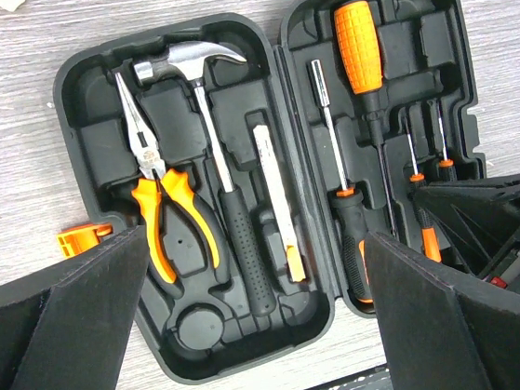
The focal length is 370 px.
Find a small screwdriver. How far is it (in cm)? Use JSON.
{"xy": [419, 181], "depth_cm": 29.6}
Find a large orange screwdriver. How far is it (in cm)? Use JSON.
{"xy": [354, 24], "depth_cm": 25.8}
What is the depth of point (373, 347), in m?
0.35
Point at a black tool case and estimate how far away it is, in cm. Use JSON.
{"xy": [203, 336], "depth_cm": 28.0}
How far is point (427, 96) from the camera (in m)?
0.29
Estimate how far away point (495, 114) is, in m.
0.33
